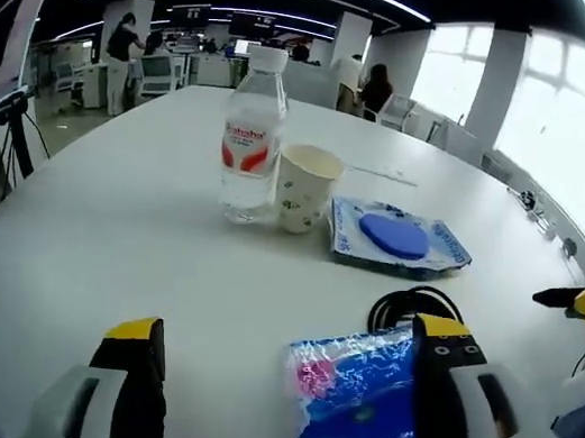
**How wide do my fingers need to spread to hold the paper cup?
A) 1.0 inches
B) 0.7 inches
C) 2.1 inches
D) 1.4 inches**
C

**how far is the paper cup at (307, 186) from the blue tissue pack at (354, 404) in real life
A) 4.2 inches
B) 7.1 inches
C) 11.9 inches**
B

**Quick one: the blue tissue pack or the bench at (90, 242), which is farther out from the camera?
A) the blue tissue pack
B) the bench**
B

**Please, the length of the paper cup?
A) 3.8 inches
B) 1.8 inches**
A

**I need to know which of the paper cup and the flat blue-and-white packet is farther from the camera.
A) the paper cup
B) the flat blue-and-white packet**
B

